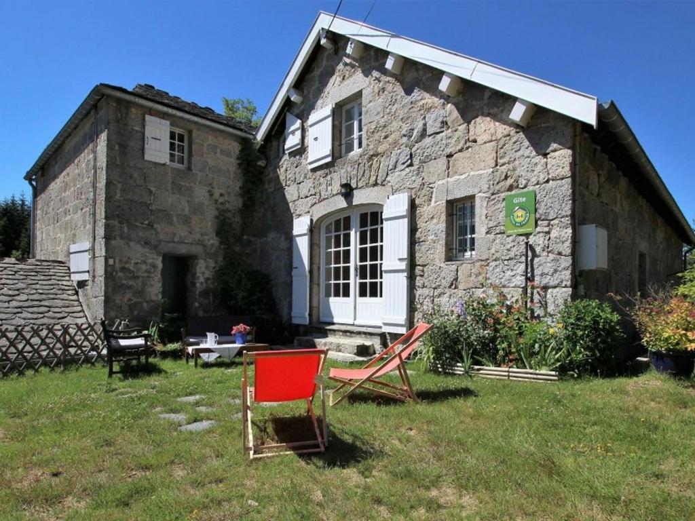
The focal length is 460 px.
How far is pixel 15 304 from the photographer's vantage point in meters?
8.03

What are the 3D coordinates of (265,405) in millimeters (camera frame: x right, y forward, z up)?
(-801, 4473, -1419)

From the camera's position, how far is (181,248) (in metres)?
9.17

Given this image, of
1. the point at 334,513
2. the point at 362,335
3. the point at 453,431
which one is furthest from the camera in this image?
the point at 362,335

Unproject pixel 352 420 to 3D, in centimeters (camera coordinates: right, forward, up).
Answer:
(4, 394, -138)

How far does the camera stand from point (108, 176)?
8.25 m

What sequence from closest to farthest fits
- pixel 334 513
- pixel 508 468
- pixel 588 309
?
pixel 334 513, pixel 508 468, pixel 588 309

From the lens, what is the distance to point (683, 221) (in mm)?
10719

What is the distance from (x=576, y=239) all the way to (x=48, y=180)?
11803 mm

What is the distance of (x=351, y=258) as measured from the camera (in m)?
8.36

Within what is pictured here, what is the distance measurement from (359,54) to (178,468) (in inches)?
295

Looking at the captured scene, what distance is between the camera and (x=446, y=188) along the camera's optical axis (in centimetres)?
683

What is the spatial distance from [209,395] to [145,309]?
436 centimetres

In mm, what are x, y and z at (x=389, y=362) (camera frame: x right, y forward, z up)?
(415, 4473, -1001)

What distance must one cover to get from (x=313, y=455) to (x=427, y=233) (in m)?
4.48

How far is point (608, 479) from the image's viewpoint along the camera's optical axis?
106 inches

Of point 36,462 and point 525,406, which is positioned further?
point 525,406

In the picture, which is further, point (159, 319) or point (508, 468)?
point (159, 319)

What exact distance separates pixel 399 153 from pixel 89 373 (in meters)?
5.65

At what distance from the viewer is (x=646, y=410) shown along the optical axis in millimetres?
3977

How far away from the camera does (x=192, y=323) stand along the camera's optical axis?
8.12 metres

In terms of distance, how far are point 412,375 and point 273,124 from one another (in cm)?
675

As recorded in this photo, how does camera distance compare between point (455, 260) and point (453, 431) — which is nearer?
point (453, 431)
